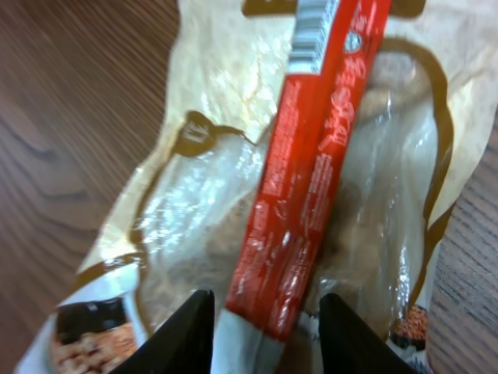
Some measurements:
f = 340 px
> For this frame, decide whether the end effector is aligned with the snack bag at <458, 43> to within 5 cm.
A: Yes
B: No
B: No
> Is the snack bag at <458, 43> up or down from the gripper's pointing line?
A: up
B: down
A: up
